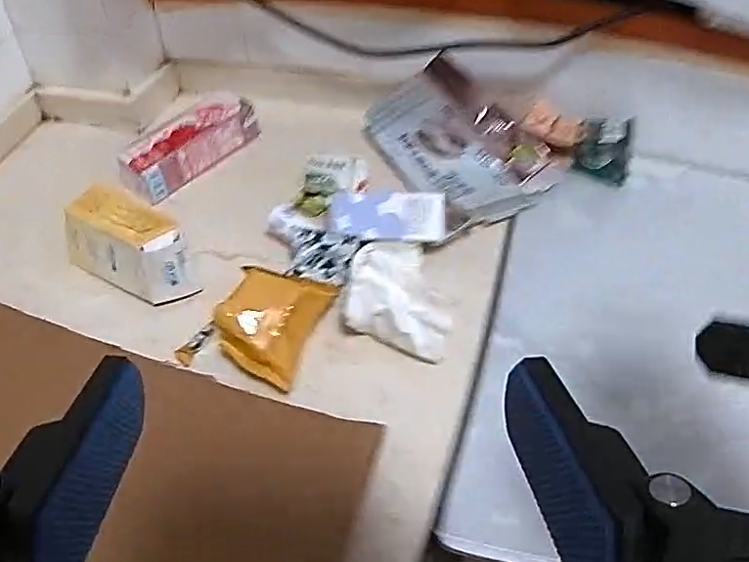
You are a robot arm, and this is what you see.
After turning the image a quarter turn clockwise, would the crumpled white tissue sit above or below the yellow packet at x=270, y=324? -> Below.
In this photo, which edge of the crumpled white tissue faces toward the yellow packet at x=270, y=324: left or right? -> Left.
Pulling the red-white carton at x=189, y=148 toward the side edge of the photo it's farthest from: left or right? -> Right.
